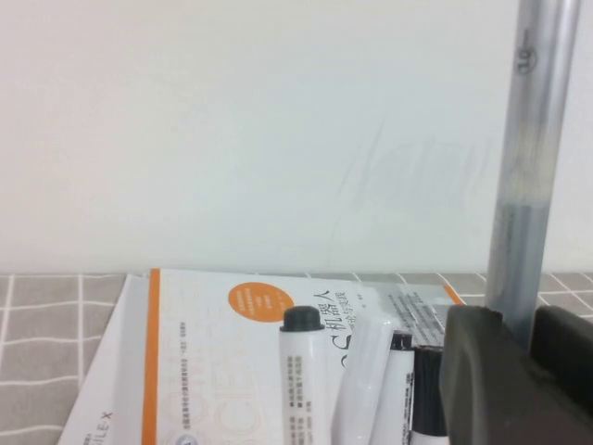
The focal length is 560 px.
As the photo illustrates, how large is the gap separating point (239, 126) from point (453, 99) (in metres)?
0.181

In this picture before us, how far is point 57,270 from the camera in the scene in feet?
1.451

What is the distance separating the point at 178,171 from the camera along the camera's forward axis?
42.9 cm

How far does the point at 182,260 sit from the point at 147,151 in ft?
0.335

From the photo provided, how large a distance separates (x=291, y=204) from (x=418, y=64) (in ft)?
0.492

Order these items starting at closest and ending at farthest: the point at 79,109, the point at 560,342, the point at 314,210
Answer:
the point at 560,342, the point at 79,109, the point at 314,210

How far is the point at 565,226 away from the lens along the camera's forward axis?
578 millimetres

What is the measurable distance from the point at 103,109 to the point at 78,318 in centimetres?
14.8

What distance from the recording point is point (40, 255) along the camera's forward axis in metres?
0.431

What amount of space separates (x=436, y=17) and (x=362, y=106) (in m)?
0.083

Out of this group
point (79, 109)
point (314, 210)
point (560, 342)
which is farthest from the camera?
point (314, 210)

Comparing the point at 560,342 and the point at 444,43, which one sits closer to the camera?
the point at 560,342

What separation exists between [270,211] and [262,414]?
184 mm

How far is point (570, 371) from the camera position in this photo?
9.1 cm

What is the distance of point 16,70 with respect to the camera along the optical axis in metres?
0.358

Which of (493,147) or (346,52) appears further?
(493,147)

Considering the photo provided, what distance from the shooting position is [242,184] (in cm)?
45.2

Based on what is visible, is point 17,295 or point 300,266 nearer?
point 17,295

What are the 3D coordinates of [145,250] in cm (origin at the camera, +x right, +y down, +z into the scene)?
(-11.8, 1.7, 45.5)

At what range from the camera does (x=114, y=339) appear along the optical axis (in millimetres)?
382

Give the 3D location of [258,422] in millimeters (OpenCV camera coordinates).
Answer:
(-19, 113, 332)

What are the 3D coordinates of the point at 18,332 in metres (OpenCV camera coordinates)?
(-0.183, 0.069, 0.381)

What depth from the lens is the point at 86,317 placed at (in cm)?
40.5
